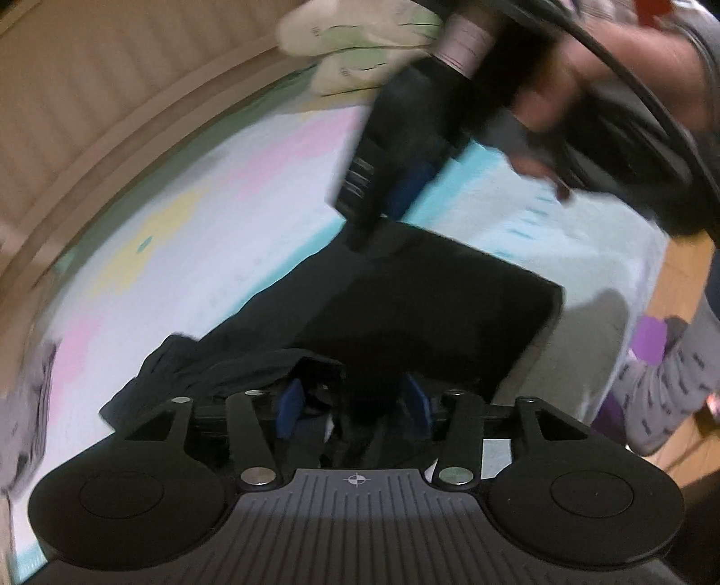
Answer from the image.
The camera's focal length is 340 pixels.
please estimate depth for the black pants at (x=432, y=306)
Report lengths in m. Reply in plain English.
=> The z-distance from the camera to the black pants at (x=432, y=306) is 0.228 meters.
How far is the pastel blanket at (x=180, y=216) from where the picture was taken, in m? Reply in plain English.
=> In this image, the depth of the pastel blanket at (x=180, y=216) is roughly 0.580 meters.
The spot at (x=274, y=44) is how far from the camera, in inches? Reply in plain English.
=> The spot at (x=274, y=44) appears at a camera distance of 38.4 inches.
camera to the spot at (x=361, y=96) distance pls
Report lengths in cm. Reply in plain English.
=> The spot at (x=361, y=96) is at a depth of 67.9 centimeters.
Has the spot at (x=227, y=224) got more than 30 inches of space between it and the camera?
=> No
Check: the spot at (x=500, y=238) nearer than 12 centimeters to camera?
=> No
